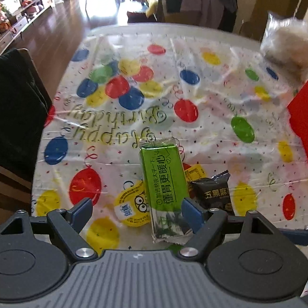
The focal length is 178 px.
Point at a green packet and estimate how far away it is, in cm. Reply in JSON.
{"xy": [164, 176], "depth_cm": 19.4}
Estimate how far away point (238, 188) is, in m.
0.219
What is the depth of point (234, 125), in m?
0.261
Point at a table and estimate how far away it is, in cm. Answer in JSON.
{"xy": [211, 78], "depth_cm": 30.9}
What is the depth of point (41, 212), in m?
0.204
